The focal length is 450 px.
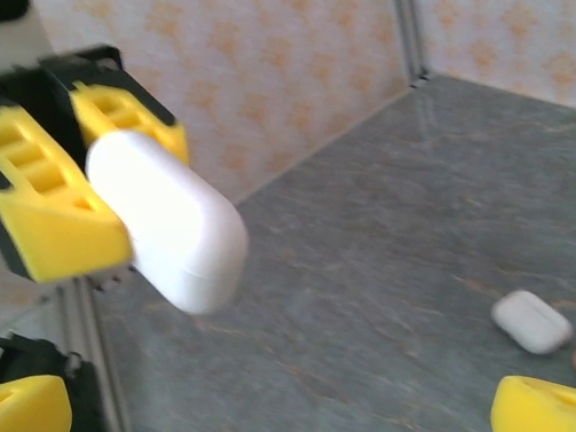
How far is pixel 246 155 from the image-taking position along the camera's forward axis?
2.667 feet

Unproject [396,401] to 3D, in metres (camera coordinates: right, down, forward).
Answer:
(0.100, 0.170, 0.407)

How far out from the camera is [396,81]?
0.899 meters

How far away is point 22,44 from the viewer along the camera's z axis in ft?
0.581

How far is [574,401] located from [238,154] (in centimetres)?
75.3

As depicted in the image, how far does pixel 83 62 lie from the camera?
17.9cm

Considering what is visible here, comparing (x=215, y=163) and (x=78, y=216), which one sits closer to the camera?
(x=78, y=216)

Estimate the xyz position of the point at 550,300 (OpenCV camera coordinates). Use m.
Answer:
(0.251, 0.081, 0.427)

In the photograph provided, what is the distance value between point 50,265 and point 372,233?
47.7 cm

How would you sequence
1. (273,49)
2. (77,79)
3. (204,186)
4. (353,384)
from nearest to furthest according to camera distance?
(204,186), (77,79), (353,384), (273,49)

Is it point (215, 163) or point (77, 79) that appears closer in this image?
point (77, 79)

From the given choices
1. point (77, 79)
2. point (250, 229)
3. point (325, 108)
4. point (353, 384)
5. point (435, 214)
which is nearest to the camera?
point (77, 79)

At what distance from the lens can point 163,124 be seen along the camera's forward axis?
16.5 cm

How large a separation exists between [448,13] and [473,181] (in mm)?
348

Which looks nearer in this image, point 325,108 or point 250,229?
point 250,229

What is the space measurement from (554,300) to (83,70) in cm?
44.1

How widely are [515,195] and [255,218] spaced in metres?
0.359

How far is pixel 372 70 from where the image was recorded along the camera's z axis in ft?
2.826

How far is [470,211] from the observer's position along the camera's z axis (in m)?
0.549

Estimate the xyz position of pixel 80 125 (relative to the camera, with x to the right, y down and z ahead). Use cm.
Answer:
(-7.9, -3.4, 16.9)

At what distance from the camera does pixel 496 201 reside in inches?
21.47

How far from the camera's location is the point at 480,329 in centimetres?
43.1

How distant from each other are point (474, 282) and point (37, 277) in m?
0.433
